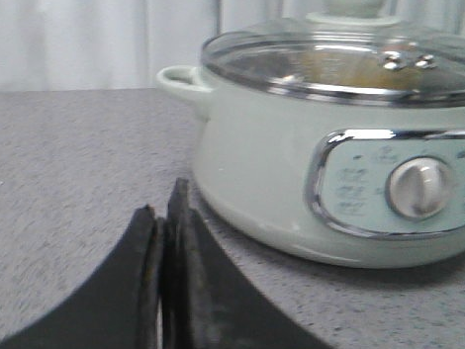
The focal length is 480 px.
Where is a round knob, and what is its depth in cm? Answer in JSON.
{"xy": [420, 183], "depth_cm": 28.9}
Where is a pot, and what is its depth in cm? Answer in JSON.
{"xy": [341, 153], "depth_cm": 29.9}
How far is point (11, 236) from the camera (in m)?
0.39
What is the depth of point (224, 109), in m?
0.35
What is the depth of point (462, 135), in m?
0.29
